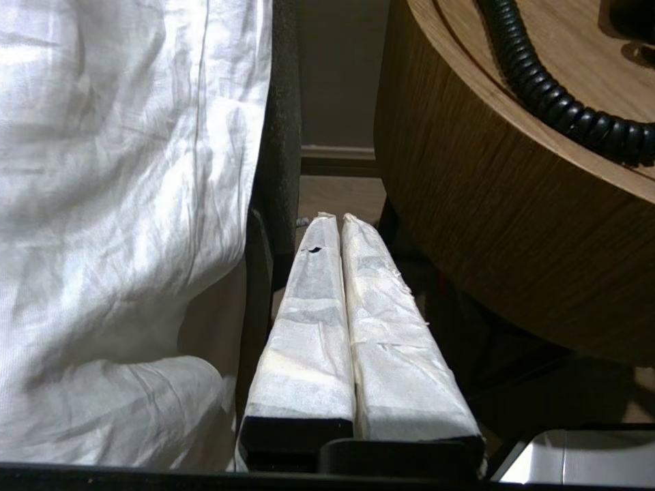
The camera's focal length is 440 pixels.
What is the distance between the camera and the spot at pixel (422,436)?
About 7.2 cm.
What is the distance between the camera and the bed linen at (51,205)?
About 15.8 cm.
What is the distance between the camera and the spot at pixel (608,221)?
About 21.8 cm.
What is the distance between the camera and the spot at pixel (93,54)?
About 17.6 cm.
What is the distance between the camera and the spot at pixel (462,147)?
About 26.0 cm.
